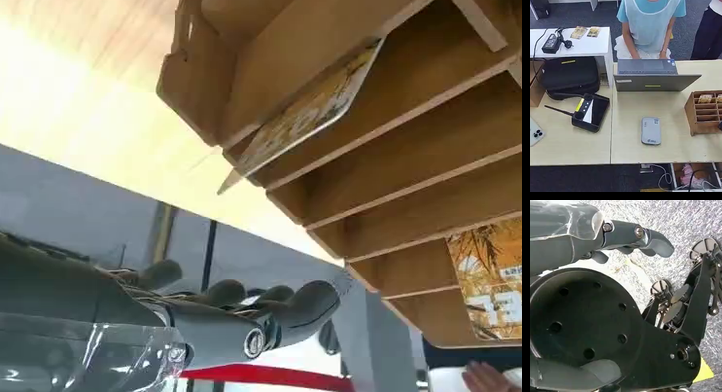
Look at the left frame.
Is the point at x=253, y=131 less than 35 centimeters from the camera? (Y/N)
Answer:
Y
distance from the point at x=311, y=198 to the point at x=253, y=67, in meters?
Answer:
I'd say 0.060 meters.
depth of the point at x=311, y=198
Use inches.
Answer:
Roughly 7.1 inches.
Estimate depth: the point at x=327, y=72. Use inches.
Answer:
5.0 inches from the camera.
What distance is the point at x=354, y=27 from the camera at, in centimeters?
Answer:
Depth: 12.0 centimeters.
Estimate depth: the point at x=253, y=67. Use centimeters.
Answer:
Somewhere near 17.1 centimeters.
